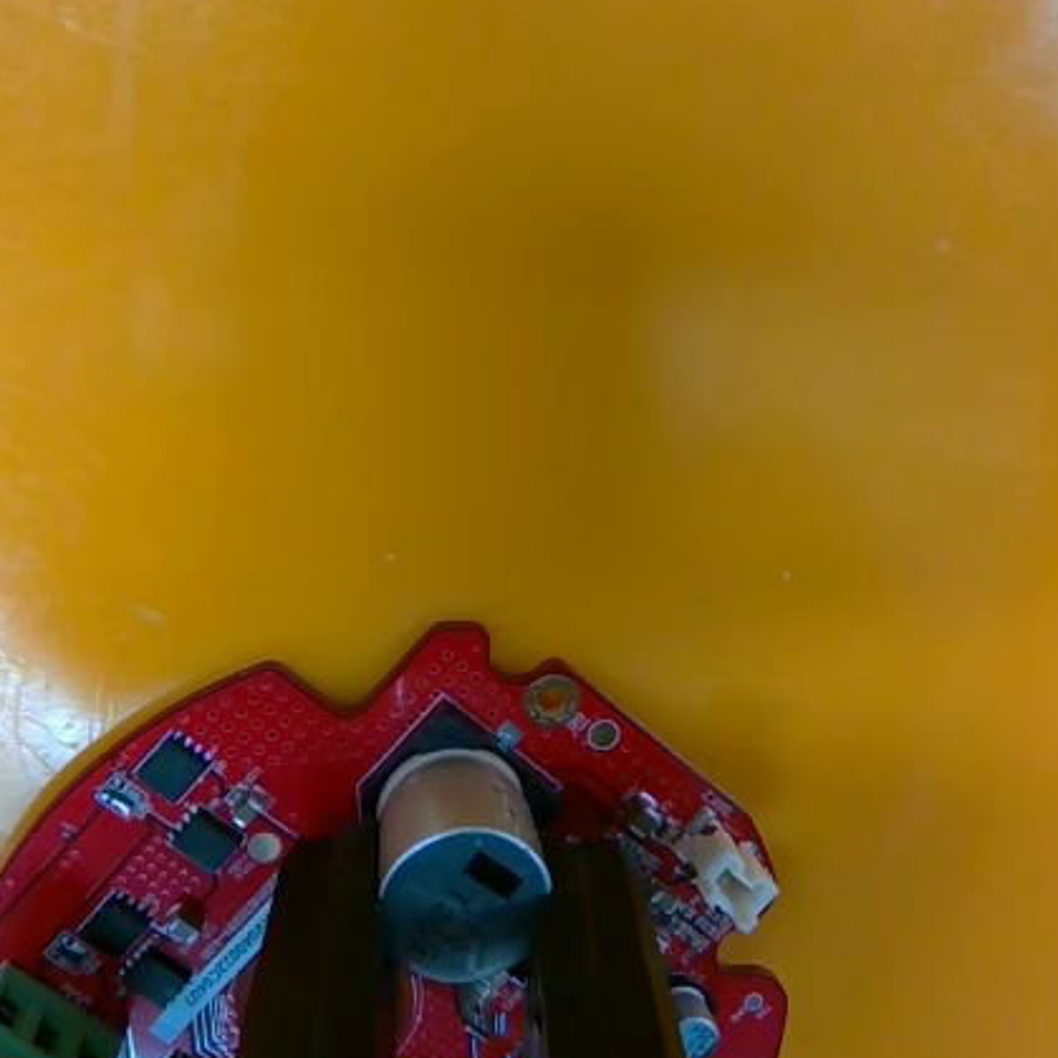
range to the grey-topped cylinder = 9 cm
